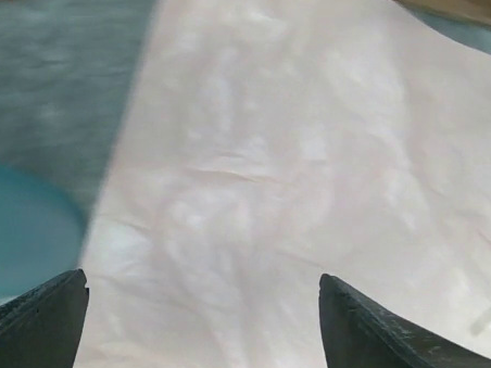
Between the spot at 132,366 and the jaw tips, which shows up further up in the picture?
The jaw tips
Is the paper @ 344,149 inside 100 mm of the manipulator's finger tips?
No
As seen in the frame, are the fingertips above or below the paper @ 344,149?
Below
